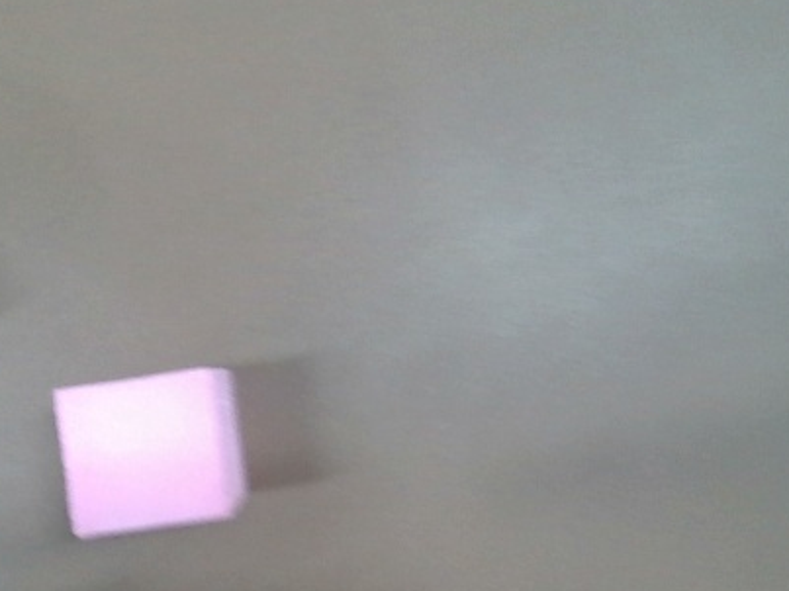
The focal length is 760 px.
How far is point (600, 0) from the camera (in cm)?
35.0
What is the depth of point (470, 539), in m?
0.352
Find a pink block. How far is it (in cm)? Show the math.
Location: (151, 445)
Endpoints: (140, 378), (162, 527)
Size in pixels = sqrt((162 - 140)^2 + (527 - 378)^2) = 151 px
True size: about 5.9 cm
Depth = focal length * true size / size in pixels = 760 * 5.9 / 151 = 29.7 cm
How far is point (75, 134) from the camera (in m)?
0.358
